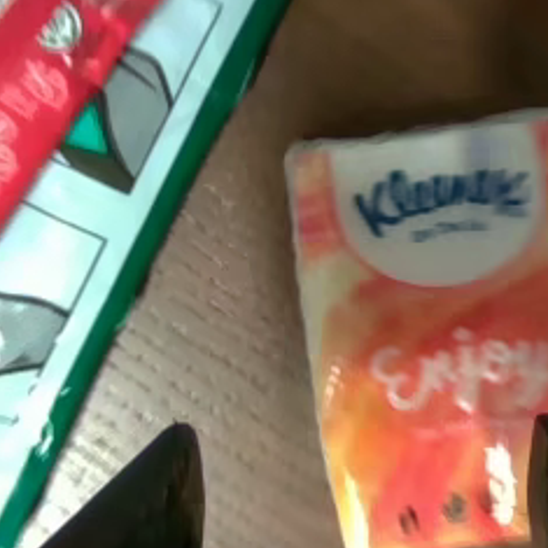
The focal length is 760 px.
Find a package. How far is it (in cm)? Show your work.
Location: (439, 213)
Endpoints: (430, 132), (486, 541)
Size in pixels = √((486 - 430)² + (541 - 132)²) = 413 px
Real size ≈ 7.2 cm
Distance from the camera = focal length · real size / size in pixels = 760 · 7.2 / 413 = 13.2 cm
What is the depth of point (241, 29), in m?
0.14
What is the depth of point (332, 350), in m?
0.12
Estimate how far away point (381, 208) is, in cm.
12.4
